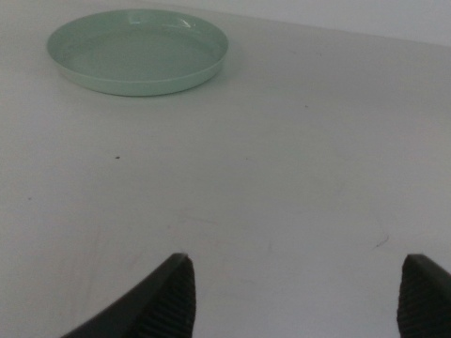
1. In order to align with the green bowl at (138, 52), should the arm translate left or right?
It's left for the green bowl at (138, 52).
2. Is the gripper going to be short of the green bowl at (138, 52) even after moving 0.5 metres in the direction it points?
No
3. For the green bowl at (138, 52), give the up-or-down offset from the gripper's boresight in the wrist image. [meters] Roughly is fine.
Go 0.03 metres up.
